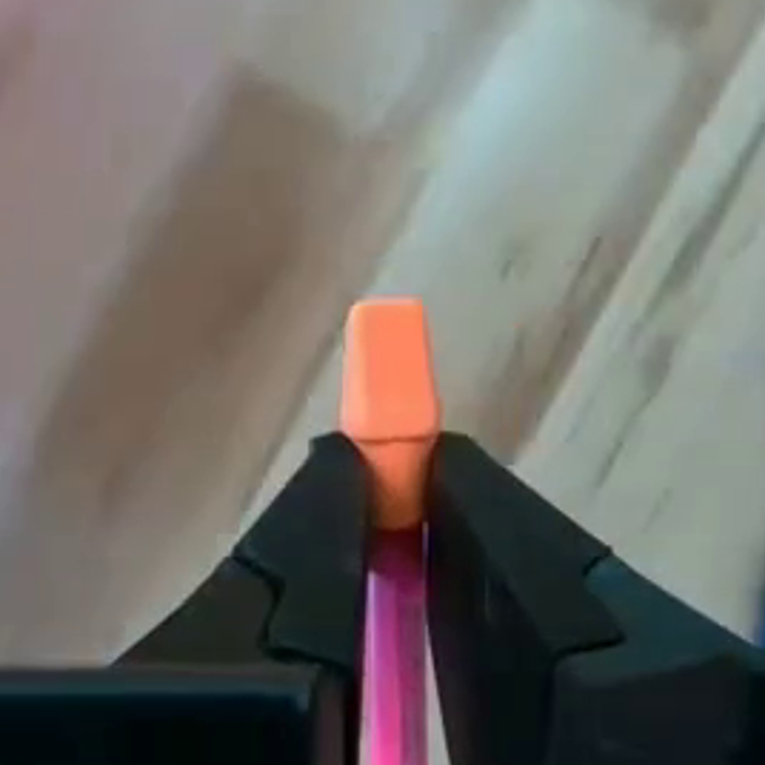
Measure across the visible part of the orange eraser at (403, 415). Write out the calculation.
True size ≈ 1.1 cm
Opposite edges: (341, 415), (438, 415)
Size in the image = 438 - 341 = 97 px
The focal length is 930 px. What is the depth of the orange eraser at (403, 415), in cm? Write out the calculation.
Distance from the camera = focal length * true size / size in the image = 930 * 1.1 / 97 = 10.5 cm
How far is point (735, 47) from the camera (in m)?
0.19
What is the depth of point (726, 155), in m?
0.19
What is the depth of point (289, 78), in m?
0.18
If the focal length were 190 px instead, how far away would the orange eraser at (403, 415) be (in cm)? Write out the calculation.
Distance from the camera = focal length * true size / size in the image = 190 * 1.1 / 97 = 2.2 cm
